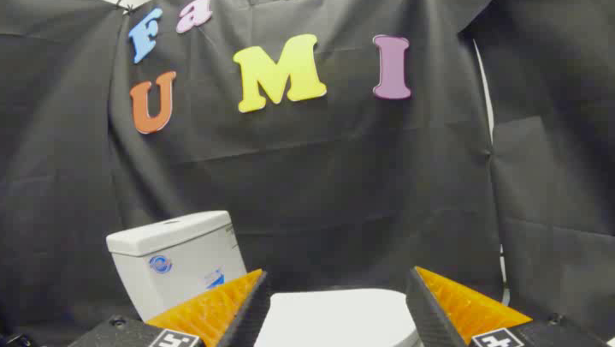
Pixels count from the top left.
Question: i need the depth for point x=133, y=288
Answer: 18.2 inches.

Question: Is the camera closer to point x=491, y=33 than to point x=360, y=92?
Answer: Yes.

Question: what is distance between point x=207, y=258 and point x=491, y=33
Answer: 45.5 inches.

